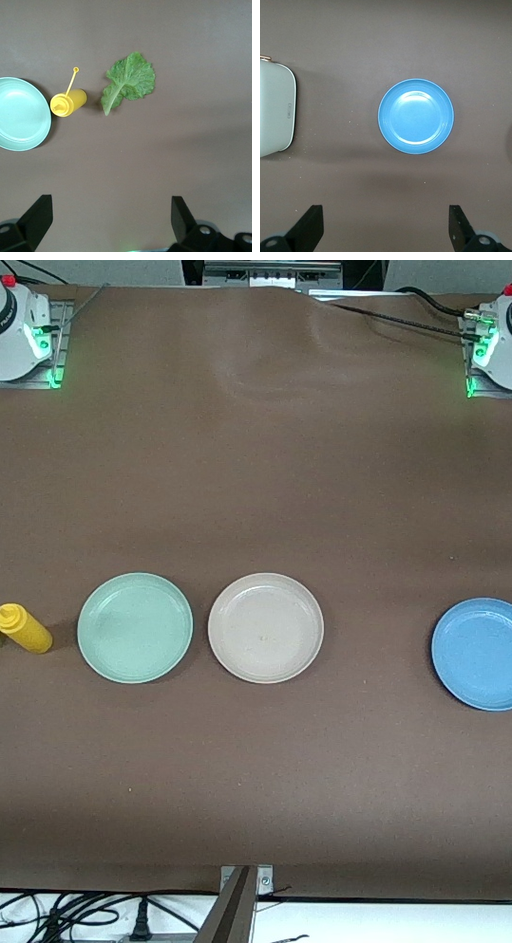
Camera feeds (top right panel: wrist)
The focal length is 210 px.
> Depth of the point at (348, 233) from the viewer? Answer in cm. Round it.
Maybe 63 cm.
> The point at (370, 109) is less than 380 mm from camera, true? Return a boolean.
false
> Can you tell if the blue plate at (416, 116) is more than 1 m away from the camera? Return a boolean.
false
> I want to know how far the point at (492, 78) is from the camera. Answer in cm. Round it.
Its depth is about 56 cm.
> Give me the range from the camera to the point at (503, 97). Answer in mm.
About 563 mm.
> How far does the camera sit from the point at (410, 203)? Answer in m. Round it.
Its depth is about 0.61 m.
